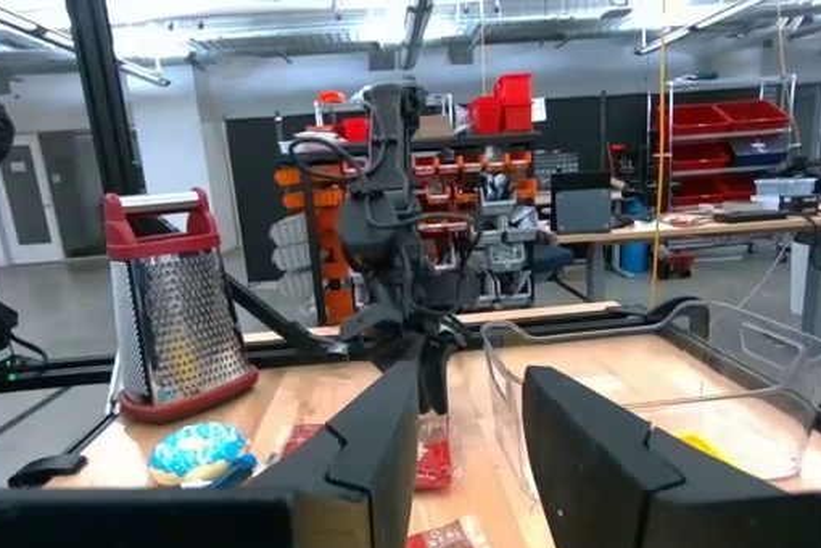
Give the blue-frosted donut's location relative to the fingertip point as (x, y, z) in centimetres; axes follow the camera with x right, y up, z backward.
(-21.3, -12.7, -36.0)
